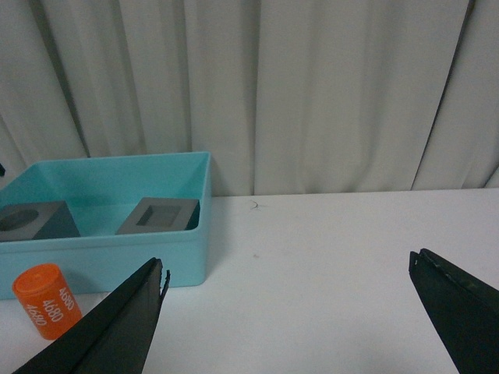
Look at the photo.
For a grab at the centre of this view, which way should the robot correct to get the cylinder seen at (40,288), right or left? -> left
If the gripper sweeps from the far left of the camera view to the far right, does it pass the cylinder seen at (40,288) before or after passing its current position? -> before
